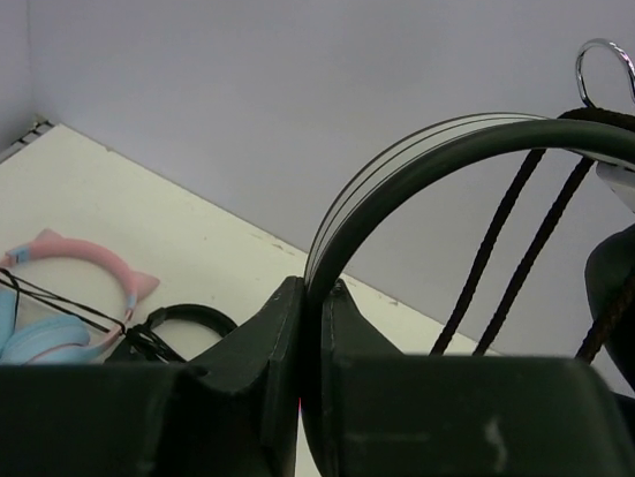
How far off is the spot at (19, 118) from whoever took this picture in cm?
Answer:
72.3 cm
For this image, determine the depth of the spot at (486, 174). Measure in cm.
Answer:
60.0 cm
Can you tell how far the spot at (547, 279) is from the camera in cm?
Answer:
68.5 cm
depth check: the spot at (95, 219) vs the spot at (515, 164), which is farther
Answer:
The spot at (95, 219)
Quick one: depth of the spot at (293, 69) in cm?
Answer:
58.0 cm
